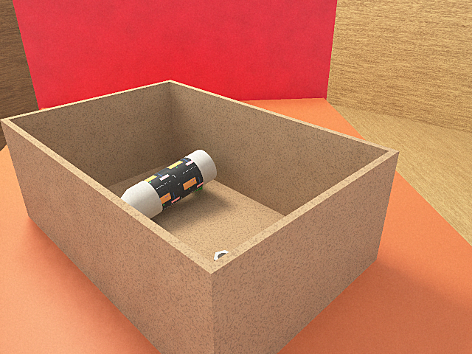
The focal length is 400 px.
From the viewpoint of this photo, the bottle at pixel (171, 184) is 82.8 centimeters away.
Given pixel (462, 88) and pixel (43, 252), the farther one from the lens is pixel (462, 88).
The camera's distance to pixel (183, 145) comes out to 104.8 centimeters.
Depth-wise, of pixel (466, 134) and pixel (152, 80), the nearer is pixel (152, 80).
From pixel (43, 252) to the bottle at pixel (171, 184) it is 27.2 centimeters.
Pixel (167, 142) is at a depth of 105.8 centimeters.
Pixel (136, 131) is at a depth of 97.7 centimeters.
